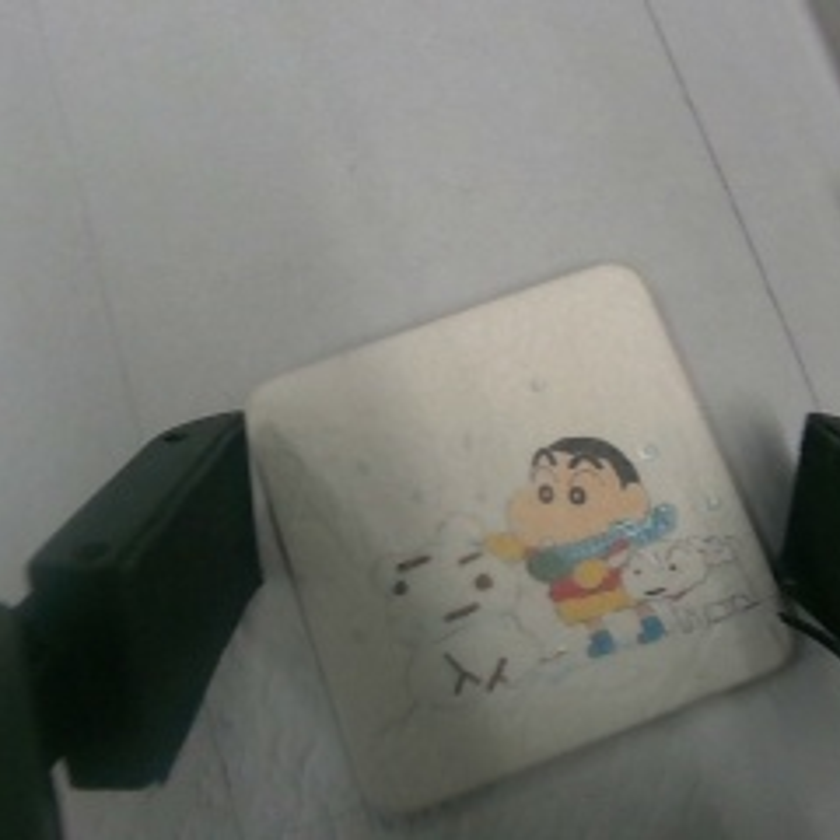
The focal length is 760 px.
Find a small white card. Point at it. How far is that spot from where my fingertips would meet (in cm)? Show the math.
Where the fingertips would meet: at (513, 463), depth: about 11.2 cm
Small white card: at (533, 586), depth: about 9.7 cm
Forward = object depth - fingertip depth = 9.7 - 11.2 = -1.5 cm
Right of the fingertips: about 0.1 cm
Down from the fingertips: about 1.5 cm
Distance = sqrt(forward^2 + right^2 + down^2) = sqrt((-1.5)^2 + 0.1^2 + 1.5^2) = 2.1 cm
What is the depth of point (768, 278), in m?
0.109
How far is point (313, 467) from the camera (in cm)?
10.1
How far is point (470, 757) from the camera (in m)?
0.094
